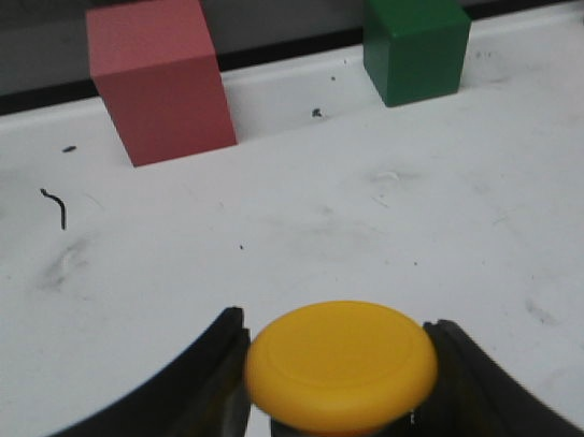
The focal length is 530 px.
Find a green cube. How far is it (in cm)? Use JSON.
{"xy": [414, 38], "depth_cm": 29.6}
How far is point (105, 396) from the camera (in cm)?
21.7
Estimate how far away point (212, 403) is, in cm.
8.6
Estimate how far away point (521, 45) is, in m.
0.37
